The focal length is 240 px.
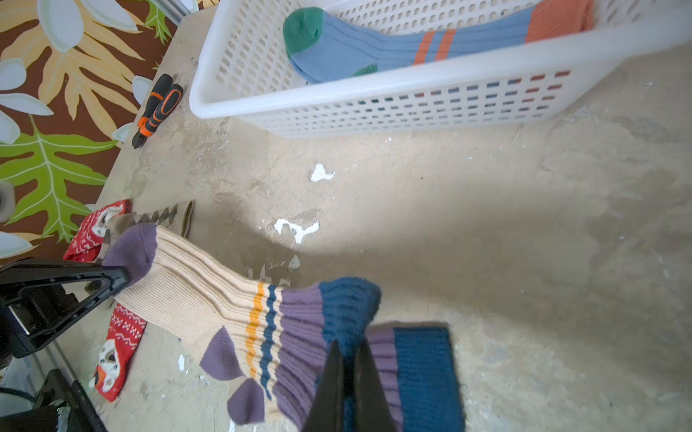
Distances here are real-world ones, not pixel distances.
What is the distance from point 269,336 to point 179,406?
0.646 ft

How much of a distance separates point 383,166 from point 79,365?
56.4 centimetres

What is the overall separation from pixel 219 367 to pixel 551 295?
0.862ft

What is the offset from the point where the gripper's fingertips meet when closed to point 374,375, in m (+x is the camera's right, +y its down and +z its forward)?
(0.009, -0.005, -0.021)

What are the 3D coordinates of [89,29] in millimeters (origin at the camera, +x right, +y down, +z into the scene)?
(-542, -368, 515)

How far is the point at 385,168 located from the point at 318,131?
0.082 meters

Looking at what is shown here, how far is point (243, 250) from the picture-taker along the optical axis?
29.9 cm

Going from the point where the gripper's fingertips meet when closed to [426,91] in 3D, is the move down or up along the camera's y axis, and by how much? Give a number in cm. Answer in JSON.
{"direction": "up", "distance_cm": 12.5}

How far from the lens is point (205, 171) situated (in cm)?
38.1

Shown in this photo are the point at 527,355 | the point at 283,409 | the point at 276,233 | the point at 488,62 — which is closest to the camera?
the point at 488,62

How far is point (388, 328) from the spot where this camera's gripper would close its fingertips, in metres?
0.120

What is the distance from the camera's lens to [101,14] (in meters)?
0.526

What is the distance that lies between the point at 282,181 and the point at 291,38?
0.171 m

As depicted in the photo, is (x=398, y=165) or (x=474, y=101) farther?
(x=398, y=165)

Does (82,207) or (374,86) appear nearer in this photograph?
(374,86)

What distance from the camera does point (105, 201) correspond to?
51.2 centimetres

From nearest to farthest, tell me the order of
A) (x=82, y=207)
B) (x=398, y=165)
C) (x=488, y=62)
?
(x=488, y=62) < (x=398, y=165) < (x=82, y=207)

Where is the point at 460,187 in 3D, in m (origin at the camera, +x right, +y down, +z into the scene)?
(0.100, -0.023, 0.209)

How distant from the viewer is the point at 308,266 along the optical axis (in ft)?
0.832

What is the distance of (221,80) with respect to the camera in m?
0.254

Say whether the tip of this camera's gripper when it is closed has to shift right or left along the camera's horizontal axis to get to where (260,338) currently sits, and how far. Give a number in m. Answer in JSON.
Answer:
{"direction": "left", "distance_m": 0.068}

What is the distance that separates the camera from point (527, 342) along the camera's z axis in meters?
0.164

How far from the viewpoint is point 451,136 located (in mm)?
224

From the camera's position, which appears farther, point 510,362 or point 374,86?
point 510,362

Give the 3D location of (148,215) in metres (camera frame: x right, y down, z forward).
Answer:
(-0.333, 0.000, 0.413)

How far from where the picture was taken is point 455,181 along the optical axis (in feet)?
0.694

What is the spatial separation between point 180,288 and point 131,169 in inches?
16.48
